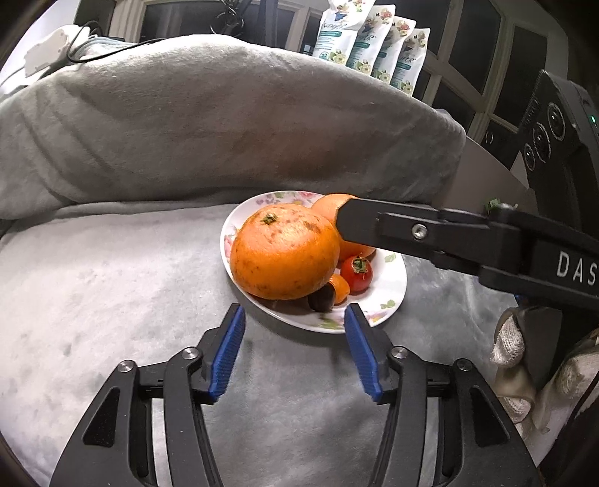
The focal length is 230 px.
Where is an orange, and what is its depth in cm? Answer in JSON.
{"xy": [285, 249], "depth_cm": 12.7}
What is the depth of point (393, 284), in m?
0.201
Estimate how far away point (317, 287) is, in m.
0.147
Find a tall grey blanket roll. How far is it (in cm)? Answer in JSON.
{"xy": [159, 120], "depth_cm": 17.2}
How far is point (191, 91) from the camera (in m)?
0.164
